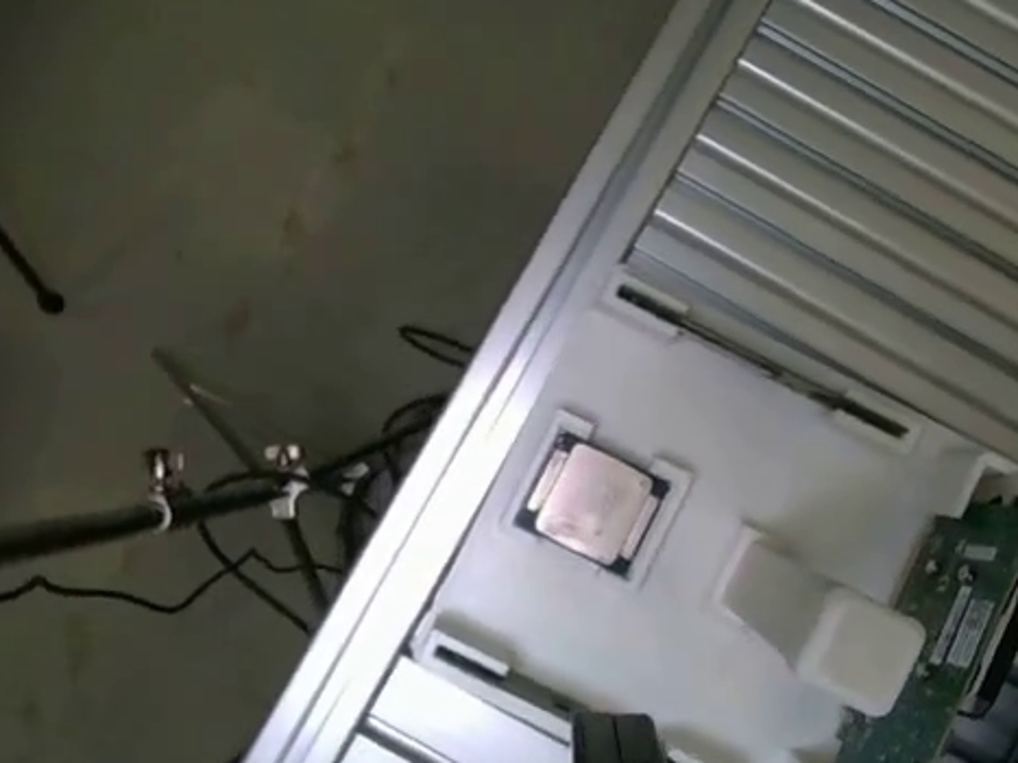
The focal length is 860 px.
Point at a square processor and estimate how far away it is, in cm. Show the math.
Position in the image: (591, 504)
Edges: (536, 475), (645, 530)
Span in pixels = sqrt((645 - 536)^2 + (530 - 475)^2) = 122 px
Physical span ≈ 5.2 cm
Depth = focal length * physical span / span in pixels = 860 * 5.2 / 122 = 36.7 cm
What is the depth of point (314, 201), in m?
1.26
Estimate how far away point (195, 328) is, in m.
1.25
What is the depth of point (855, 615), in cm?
23.3
